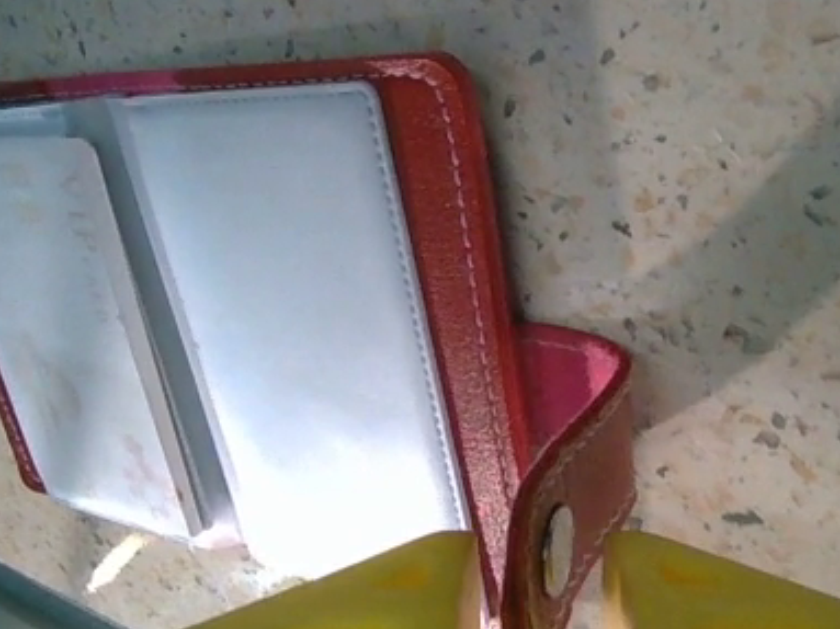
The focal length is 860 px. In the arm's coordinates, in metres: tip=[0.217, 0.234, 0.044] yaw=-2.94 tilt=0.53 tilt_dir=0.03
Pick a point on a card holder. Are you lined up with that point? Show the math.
Card holder: at (264, 242)
Going straight down, the gripper lands at: (543, 571)
Error right in the image ~ -0.063 m
Error up in the image ~ 0.019 m
Image right, in the arm's axes = (cos(yaw), sin(yaw)) = (cos(-2.94), sin(-2.94)) = (-0.980, -0.200)
Image up, in the arm's axes = (-sin(yaw), cos(yaw)) = (0.200, -0.980)
Move = error right * image right + error up * image up = -0.063 * (-0.980, -0.200) + 0.019 * (0.200, -0.980) = (0.066, -0.006) m
Target = tip + move = (0.217, 0.234) + (0.066, -0.006) = (0.283, 0.228) m
Distance to move = sqrt(0.066**2 + (-0.006)**2) = 0.066 m
Lined up (within 0.02 m)? 0.066 >= 0.02, so no
